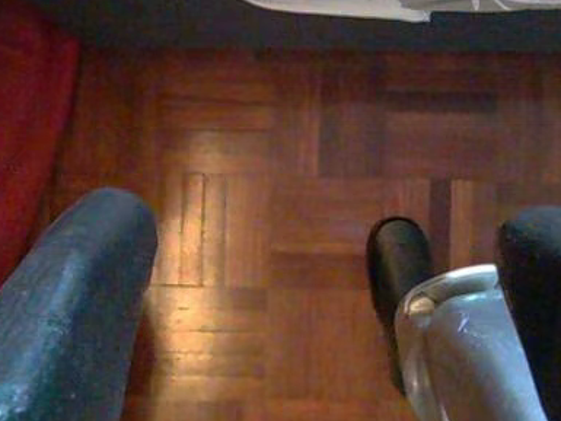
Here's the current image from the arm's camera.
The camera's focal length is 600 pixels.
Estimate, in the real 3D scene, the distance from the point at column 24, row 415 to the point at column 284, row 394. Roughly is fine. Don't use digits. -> sixty-six centimetres
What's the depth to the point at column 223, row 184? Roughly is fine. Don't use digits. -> sixty-seven centimetres
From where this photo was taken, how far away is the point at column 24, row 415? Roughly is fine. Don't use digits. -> six centimetres
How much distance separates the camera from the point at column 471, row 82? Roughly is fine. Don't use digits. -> sixty-five centimetres
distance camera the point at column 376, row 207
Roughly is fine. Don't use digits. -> sixty-seven centimetres
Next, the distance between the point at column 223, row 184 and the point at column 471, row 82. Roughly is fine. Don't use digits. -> thirty centimetres
